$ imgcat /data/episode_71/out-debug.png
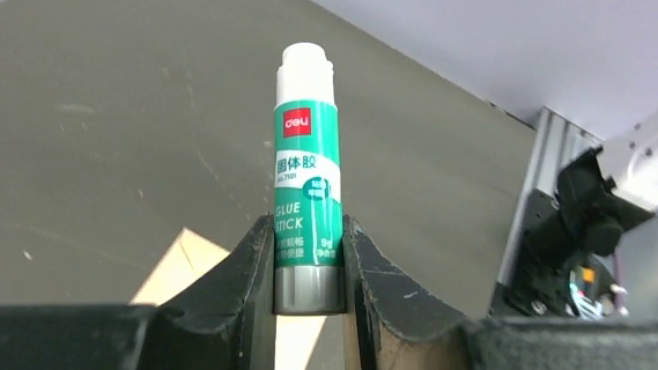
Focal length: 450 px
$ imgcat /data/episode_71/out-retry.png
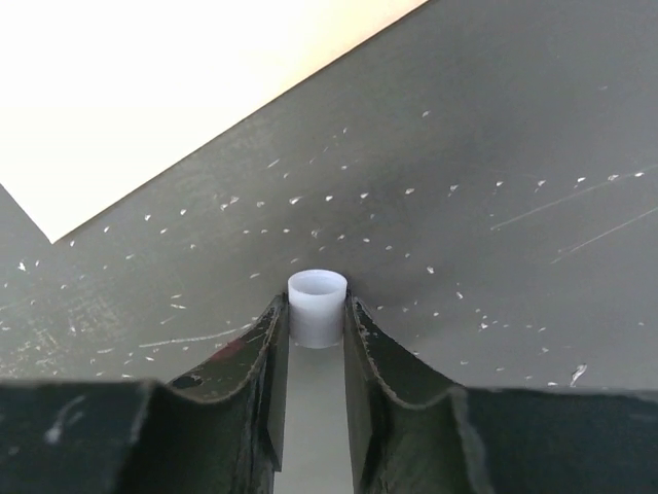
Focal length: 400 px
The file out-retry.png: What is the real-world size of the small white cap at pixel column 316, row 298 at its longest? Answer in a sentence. It measures roughly 0.027 meters.
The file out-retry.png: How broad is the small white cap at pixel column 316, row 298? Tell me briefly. 0.017 meters or so.
